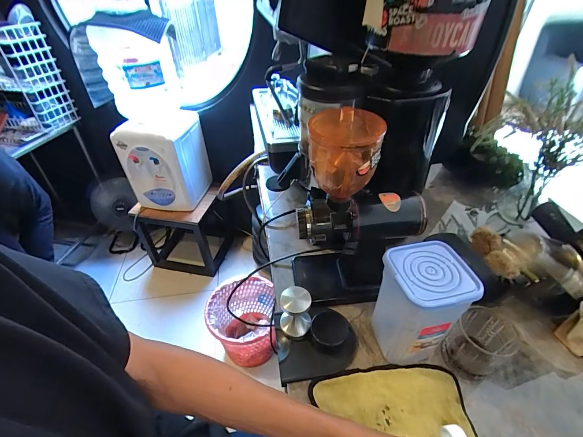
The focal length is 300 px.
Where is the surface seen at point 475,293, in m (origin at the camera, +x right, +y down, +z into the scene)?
(0.233, 0.095, 0.376)

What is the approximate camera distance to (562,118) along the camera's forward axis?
0.63 metres

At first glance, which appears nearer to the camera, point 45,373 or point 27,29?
point 45,373

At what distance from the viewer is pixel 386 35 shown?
17.70 inches

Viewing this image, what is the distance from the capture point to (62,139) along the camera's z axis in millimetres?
1602

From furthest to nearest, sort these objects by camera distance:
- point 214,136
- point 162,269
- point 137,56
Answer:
1. point 162,269
2. point 214,136
3. point 137,56

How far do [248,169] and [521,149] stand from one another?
0.86 metres

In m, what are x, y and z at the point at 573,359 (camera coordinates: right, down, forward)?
(0.479, 0.239, 0.504)

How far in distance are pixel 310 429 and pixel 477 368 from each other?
0.31m

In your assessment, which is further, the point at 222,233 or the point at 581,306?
the point at 222,233

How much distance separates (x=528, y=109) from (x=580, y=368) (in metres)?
0.52

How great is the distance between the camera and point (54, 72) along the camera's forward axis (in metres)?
1.36

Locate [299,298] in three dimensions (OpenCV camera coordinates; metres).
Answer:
(0.014, 0.132, 0.490)

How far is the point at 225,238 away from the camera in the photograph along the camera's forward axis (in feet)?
6.80

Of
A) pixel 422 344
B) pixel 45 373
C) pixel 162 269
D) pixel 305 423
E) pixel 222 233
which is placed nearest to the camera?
pixel 45 373

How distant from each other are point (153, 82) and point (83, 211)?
3.917ft

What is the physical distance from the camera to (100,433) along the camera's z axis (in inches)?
9.05

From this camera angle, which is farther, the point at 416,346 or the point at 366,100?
the point at 366,100

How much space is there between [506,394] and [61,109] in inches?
75.83

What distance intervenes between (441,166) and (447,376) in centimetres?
62.3

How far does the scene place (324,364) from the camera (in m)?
0.50

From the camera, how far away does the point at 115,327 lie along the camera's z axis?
0.31 m

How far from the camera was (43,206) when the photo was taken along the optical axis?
1.29m
